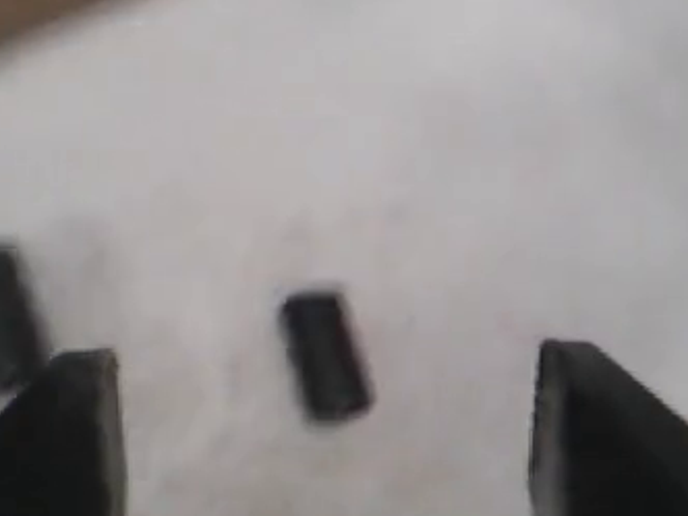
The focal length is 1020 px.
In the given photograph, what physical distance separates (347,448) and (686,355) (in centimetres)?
11.2

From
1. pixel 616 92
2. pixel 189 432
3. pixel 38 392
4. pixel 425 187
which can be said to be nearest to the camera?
pixel 38 392

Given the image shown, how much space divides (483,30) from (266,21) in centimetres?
7.5

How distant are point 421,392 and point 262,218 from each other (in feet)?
0.190

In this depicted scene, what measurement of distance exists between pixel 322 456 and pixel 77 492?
15.3 cm

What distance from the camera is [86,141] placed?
0.242 metres

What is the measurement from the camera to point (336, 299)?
0.819ft

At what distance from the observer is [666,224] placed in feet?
1.036

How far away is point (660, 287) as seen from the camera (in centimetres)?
30.4

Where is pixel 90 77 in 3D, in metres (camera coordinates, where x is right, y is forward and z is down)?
(-0.063, 0.248, -0.044)

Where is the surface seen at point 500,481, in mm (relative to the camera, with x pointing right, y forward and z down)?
(38, 258, 54)

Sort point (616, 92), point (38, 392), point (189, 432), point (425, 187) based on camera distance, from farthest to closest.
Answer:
point (616, 92) → point (425, 187) → point (189, 432) → point (38, 392)

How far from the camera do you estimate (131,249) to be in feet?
0.778

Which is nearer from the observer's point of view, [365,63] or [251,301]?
[251,301]

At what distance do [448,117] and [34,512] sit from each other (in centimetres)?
22.6

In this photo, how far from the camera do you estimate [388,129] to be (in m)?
0.283

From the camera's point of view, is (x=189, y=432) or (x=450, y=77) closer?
(x=189, y=432)

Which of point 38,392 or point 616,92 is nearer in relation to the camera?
point 38,392

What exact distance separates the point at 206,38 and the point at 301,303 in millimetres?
77

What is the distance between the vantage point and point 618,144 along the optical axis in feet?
1.051

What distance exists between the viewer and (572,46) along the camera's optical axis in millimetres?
329

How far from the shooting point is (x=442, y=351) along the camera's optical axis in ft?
0.868

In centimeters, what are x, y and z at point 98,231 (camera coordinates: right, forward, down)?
(-5.7, 23.5, -0.6)
